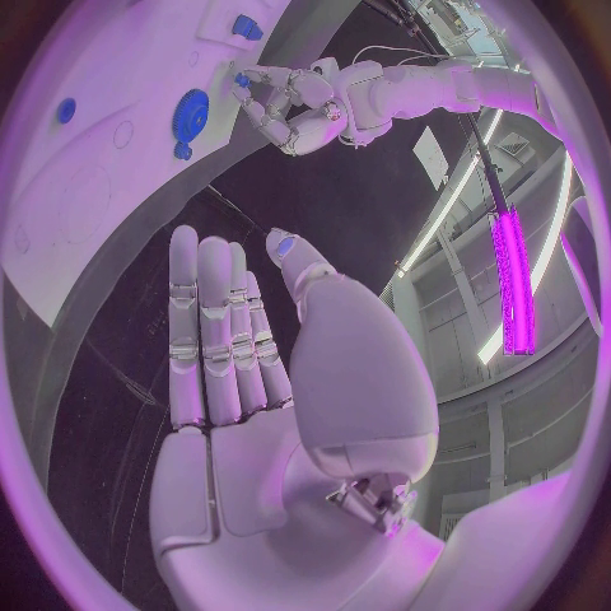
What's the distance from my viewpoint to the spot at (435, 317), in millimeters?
2302 mm.

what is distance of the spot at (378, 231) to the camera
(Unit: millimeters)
I'd say 947 mm.

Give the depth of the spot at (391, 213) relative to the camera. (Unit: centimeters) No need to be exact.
It's about 90 cm away.

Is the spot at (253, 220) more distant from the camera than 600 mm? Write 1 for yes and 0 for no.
1

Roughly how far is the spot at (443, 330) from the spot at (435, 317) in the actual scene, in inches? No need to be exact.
I get 10 in.

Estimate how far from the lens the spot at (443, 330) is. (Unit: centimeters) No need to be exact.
Somewhere near 211 cm.

